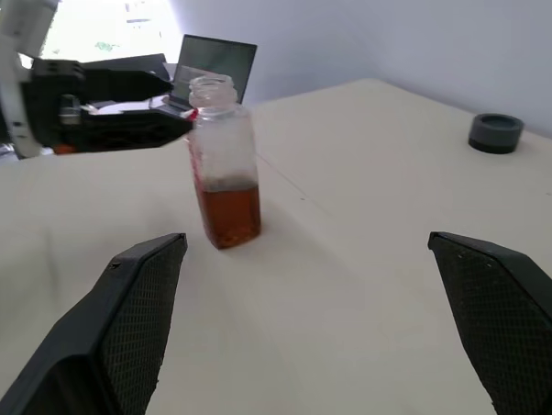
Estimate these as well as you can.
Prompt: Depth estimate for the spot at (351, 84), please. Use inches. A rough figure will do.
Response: 32

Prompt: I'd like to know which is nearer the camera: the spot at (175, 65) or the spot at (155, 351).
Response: spot at (155, 351)

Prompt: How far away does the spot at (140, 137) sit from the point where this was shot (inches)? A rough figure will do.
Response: 11

